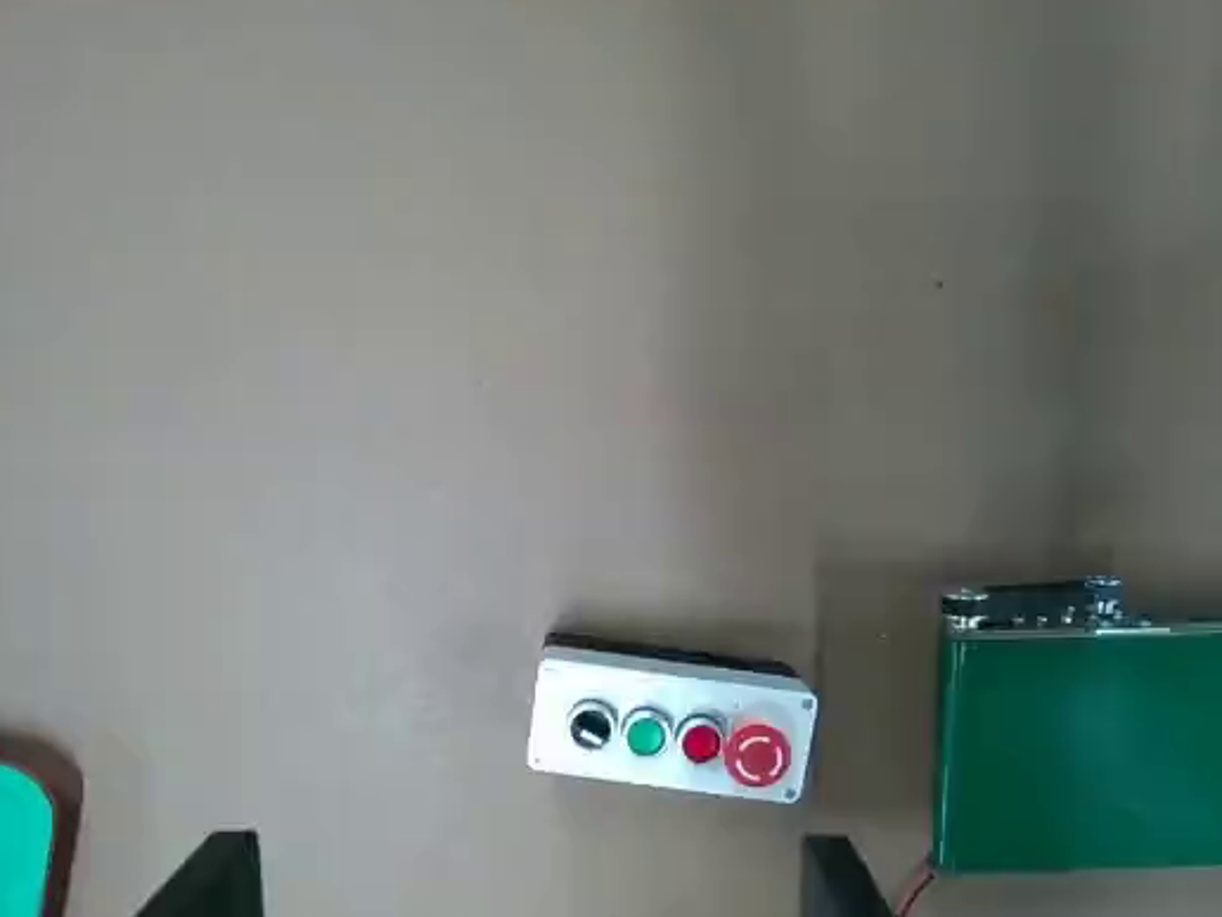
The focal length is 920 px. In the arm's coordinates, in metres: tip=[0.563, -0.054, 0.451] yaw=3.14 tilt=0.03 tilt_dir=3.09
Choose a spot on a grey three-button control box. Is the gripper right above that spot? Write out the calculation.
Grey three-button control box: at (669, 726)
Spot straight below the gripper: (565, 539)
Gap right in the picture ≈ 0.062 m
Gap up in the picture ≈ -0.105 m
Picture right, in the arm's axes = (cos(yaw), sin(yaw)) = (cos(3.14), sin(3.14)) = (-1.000, 0.002)
Picture up, in the arm's axes = (-sin(yaw), cos(yaw)) = (-0.002, -1.000)
Move = gap right × picture right + gap up × picture up = 0.062 × (-1.000, 0.002) + (-0.105) × (-0.002, -1.000) = (-0.062, 0.105) m
New position = tip + move = (0.563, -0.054) + (-0.062, 0.105) = (0.501, 0.051) m
Distance to move = √((-0.062)² + 0.105²) = 0.122 m
Lined up (within 0.02 m)? 0.122 ≥ 0.02, so no
